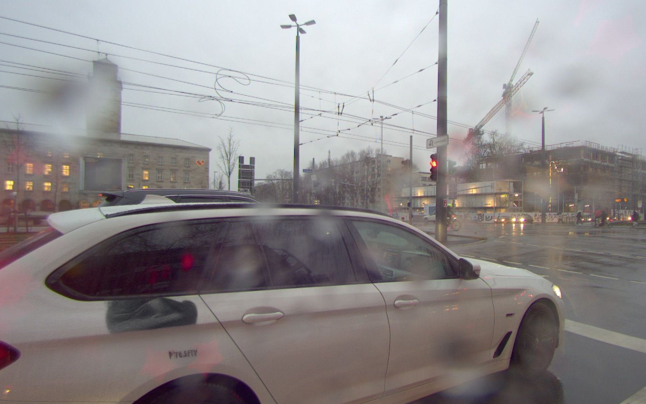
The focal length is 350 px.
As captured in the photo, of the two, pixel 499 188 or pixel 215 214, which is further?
pixel 499 188

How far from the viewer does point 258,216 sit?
2.14 meters

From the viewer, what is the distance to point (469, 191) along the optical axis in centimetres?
7898

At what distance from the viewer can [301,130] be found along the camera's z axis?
22915mm

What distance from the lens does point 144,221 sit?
1.82 meters

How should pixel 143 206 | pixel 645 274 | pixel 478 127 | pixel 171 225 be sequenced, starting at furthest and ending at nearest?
pixel 478 127, pixel 645 274, pixel 143 206, pixel 171 225

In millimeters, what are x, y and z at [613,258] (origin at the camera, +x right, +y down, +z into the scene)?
(8236, 1540, 9787)

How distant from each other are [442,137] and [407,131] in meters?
1.54

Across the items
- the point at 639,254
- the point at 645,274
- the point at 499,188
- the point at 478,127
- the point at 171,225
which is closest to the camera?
the point at 171,225

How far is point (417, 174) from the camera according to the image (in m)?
15.1

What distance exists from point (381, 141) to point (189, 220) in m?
13.8

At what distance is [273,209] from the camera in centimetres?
220

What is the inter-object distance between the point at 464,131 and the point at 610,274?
25.8ft

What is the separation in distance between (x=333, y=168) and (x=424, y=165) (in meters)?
9.16

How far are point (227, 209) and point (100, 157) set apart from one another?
54.0 meters

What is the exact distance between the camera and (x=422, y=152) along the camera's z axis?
15018 mm

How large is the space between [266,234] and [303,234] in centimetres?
24

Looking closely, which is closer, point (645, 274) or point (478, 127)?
point (645, 274)

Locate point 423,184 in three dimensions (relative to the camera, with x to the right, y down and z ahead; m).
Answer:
(4.34, -0.73, 15.07)

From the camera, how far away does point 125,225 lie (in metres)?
1.78

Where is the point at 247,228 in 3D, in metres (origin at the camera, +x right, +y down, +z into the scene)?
(-0.45, 0.15, 2.10)

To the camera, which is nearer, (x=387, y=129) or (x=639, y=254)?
(x=639, y=254)

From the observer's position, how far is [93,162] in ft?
155
